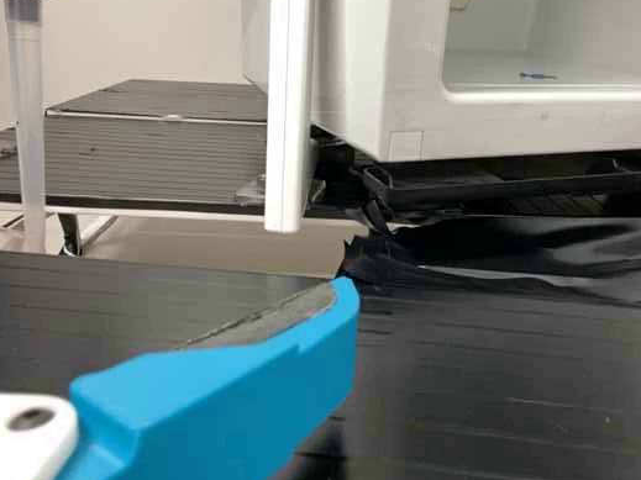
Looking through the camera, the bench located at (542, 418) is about 18 centimeters away.
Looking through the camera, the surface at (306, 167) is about 31 centimeters away.
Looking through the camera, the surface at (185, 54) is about 96 centimeters away.
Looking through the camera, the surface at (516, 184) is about 31 centimeters away.
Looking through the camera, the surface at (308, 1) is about 27 centimeters away.
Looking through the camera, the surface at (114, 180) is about 39 centimeters away.
